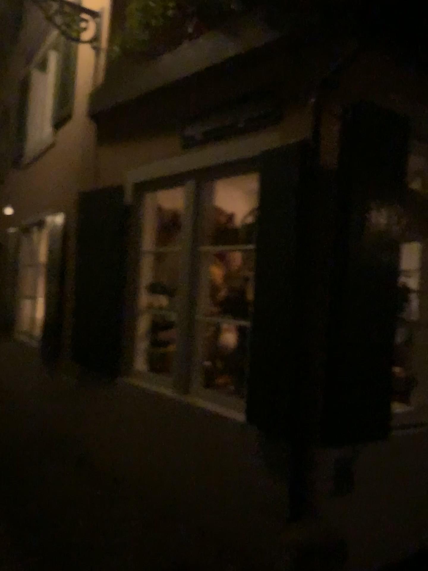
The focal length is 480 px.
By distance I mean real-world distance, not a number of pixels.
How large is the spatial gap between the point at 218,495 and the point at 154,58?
3025mm

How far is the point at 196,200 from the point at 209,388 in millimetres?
1304

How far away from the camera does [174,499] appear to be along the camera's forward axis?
3.22 metres

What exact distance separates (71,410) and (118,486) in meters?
1.11

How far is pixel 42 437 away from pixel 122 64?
350 cm

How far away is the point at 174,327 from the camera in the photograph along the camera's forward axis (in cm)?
351

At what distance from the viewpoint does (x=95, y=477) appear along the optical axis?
147 inches

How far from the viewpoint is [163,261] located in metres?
4.20

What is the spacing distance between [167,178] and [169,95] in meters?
0.59

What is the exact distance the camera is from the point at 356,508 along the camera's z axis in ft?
8.28

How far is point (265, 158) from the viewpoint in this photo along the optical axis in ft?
9.07

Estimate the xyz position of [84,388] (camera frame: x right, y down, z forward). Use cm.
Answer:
(-115, 97, 432)

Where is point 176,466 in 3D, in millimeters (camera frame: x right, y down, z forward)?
(-247, 1247, 3236)

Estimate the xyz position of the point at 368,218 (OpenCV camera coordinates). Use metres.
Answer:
(0.75, -0.30, 2.36)

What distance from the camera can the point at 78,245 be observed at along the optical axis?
437cm

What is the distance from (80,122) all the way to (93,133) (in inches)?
18.6

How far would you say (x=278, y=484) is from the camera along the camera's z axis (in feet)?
8.50

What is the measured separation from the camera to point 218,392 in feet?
10.4
